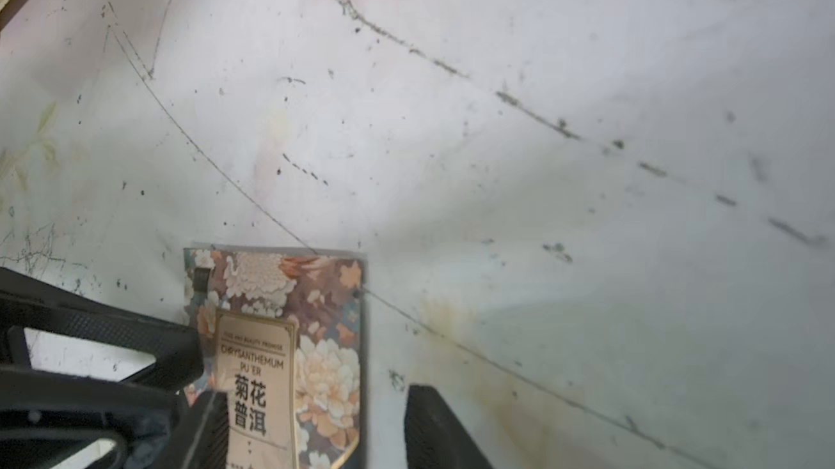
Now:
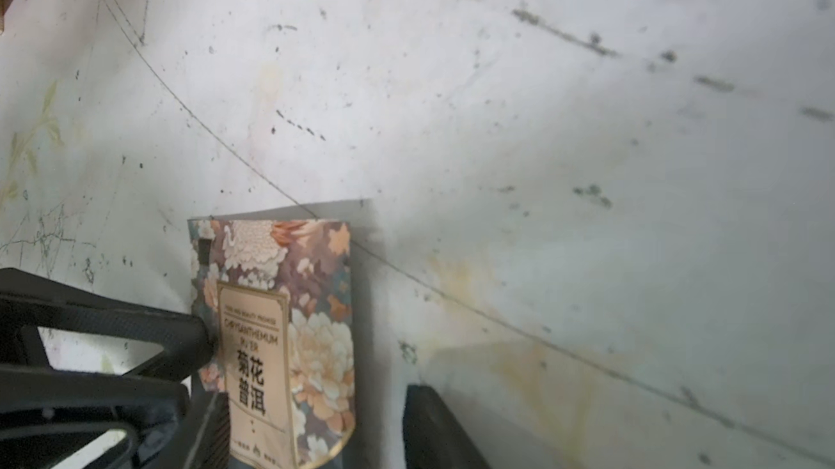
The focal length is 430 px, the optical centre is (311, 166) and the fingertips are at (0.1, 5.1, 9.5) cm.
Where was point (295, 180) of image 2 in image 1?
[297, 218]
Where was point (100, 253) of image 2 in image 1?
[92, 274]
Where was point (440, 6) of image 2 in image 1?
[435, 80]
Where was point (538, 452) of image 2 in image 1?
out of view
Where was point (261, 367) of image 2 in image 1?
[264, 389]
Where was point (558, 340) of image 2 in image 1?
[527, 374]
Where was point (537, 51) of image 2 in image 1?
[515, 128]
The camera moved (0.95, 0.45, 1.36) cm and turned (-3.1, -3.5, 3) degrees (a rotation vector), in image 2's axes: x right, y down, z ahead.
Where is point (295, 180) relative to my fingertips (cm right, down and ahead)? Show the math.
Match in image 1: (297, 218)
Lens distortion: small
With the camera's turn undone = (297, 218) rotated by (3.1, 3.5, -3) degrees = (325, 195)
Disparity in x = 325 - 295 = 30 px
Pixels from centre = 325 - 311 = 14 px
Depth = (focal length * move right - pixels from centre * move ahead) / disparity = (430 * 0.95 - 14 * 1.36) / 30 = (408.5 - 19.04) / 30 = 389.46 / 30 = 13.0 cm
Right of the camera = (x - centre x) * depth / focal length = (295 - 311) * 13.0 / 430 = -0.5 cm
Down from the camera = (y - centre y) * depth / focal length = (180 - 166) * 13.0 / 430 = 0.4 cm
Offset = (right, down, depth) - fingertips = (-0.5, 0.4, 13.0) - (0.1, 5.1, 9.5) = (-0.6, -4.7, 3.5) cm
Would the fingertips close on that exact spot? no
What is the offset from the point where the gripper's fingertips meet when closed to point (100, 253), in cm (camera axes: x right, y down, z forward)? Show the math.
Match in image 1: (92, 274)
Lens distortion: small
With the camera's turn undone = (92, 274) rotated by (3.1, 3.5, -3) degrees = (132, 257)
Disparity in x = 132 - 100 = 32 px
Pixels from centre = 132 - 311 = -179 px
Depth = (focal length * move right - pixels from centre * move ahead) / disparity = (430 * 0.95 - (-179) * 1.36) / 32 = (408.5 - (-243.44)) / 32 = 651.94 / 32 = 20.4 cm
Right of the camera: about -9.9 cm
Down from the camera: about 3.8 cm
Offset = (right, down, depth) - fingertips = (-9.9, 3.8, 20.4) - (0.1, 5.1, 9.5) = (-10.0, -1.3, 10.9) cm
Would the fingertips close on that exact spot? no
